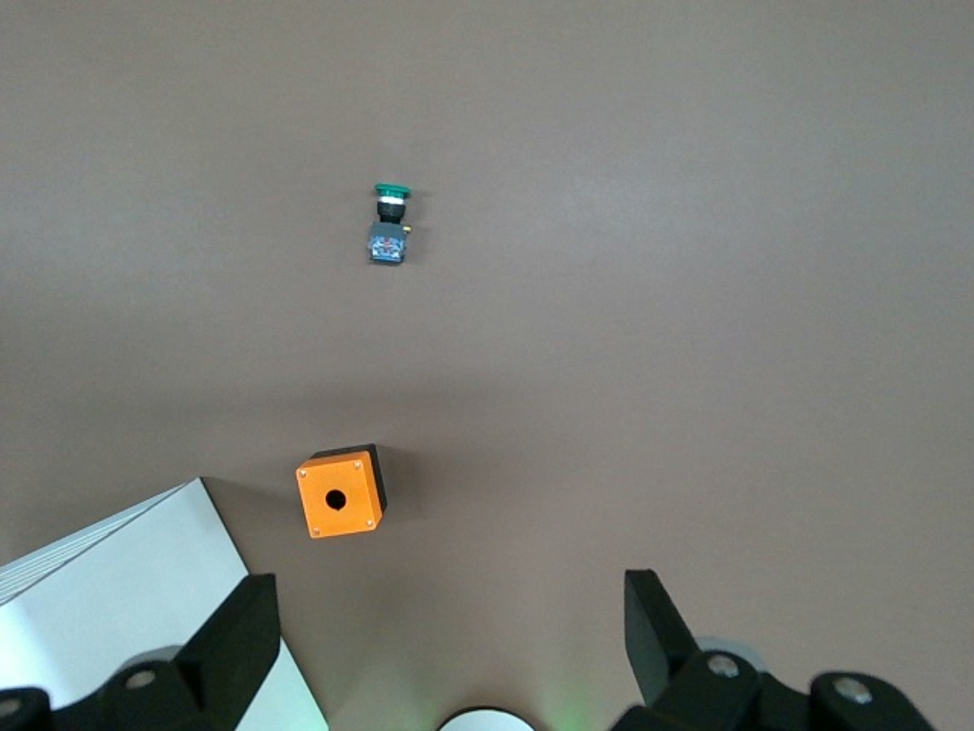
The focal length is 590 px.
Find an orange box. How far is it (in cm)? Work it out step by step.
Pixel: (340, 483)
Endpoints: (334, 450), (350, 532)
Size in pixels = √((350 − 334)² + (532 − 450)²) = 84 px
Real size ≈ 8.9 cm
Depth = focal length × real size / size in pixels = 590 × 8.9 / 84 = 62.5 cm
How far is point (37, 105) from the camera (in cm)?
62.9
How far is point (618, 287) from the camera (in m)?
0.635
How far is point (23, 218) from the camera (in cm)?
64.7
